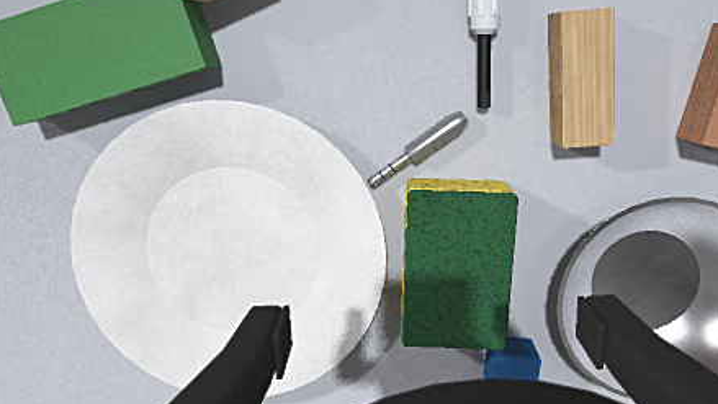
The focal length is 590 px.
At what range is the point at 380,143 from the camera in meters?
0.36

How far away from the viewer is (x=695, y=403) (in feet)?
0.33

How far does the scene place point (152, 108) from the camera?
360 millimetres

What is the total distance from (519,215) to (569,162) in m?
0.04

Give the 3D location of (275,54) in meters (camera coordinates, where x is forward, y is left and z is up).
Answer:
(0.348, 0.049, 0.087)

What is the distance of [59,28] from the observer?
1.052 feet

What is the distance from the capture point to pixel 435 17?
1.103 ft

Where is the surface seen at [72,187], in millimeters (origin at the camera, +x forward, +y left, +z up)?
(376, 177, 9)

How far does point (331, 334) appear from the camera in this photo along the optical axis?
379 mm

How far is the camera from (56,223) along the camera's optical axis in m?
0.38

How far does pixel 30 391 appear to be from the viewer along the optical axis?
0.42 metres
